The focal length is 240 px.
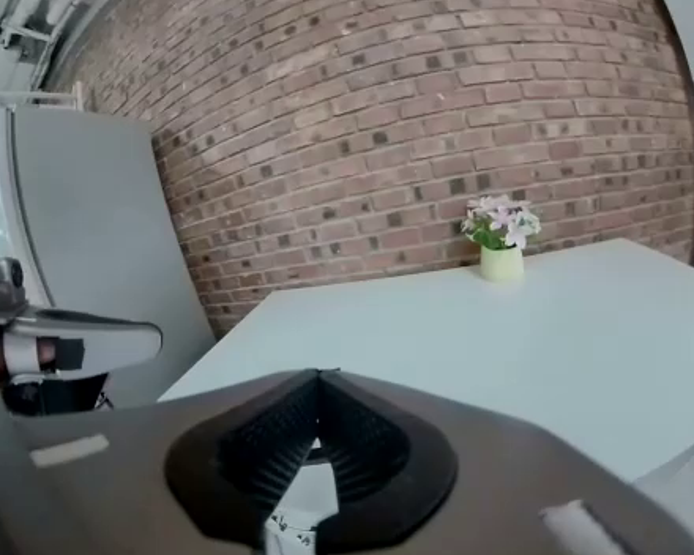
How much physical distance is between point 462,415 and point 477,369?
313mm

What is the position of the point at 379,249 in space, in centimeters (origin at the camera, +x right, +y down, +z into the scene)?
(9.8, -8.2, 71.3)

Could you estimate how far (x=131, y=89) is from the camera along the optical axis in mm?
588

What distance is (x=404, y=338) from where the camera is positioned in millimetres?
438

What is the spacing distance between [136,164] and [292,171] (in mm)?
561

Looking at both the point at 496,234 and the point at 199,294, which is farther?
the point at 199,294

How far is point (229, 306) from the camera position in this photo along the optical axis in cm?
90.7

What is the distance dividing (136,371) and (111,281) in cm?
29.1

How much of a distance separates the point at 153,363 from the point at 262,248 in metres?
0.544

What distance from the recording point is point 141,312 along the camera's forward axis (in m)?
0.599

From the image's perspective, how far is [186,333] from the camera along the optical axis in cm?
76.7

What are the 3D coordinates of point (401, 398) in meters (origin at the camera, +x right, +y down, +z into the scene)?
(0.021, 0.046, 0.086)

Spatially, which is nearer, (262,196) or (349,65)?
(349,65)

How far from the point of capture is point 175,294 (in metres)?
0.736

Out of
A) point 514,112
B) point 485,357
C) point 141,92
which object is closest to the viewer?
point 485,357

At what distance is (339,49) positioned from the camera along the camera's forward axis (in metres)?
0.498

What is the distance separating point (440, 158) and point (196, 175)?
0.815 metres

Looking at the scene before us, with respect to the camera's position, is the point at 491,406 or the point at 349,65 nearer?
the point at 491,406

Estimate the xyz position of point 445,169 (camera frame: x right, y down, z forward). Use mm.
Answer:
(275, -289, 594)

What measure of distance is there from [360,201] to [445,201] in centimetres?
24.1

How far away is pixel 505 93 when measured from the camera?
19.03 inches

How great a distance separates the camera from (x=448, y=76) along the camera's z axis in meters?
0.493

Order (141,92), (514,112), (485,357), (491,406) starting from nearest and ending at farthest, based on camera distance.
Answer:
(491,406), (485,357), (514,112), (141,92)
